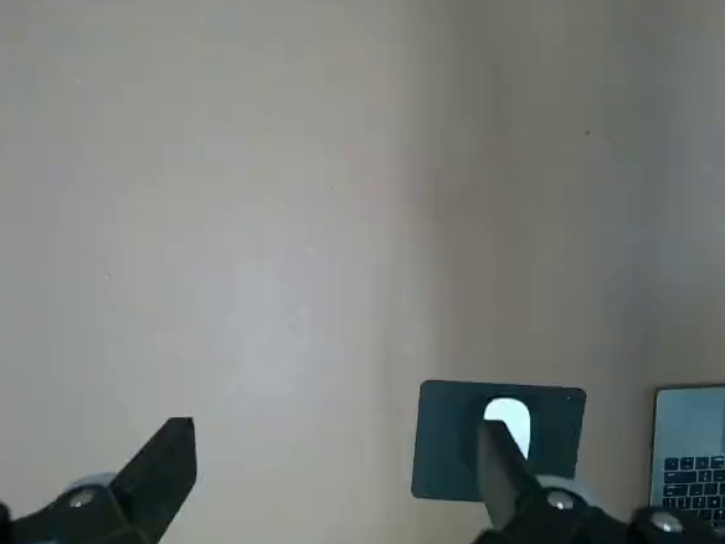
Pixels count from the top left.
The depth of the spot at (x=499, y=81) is 53.4 cm.
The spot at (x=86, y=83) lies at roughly 53.8 cm from the camera.
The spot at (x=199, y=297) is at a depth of 57.7 cm.
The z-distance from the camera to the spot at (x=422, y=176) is 55.2 cm.
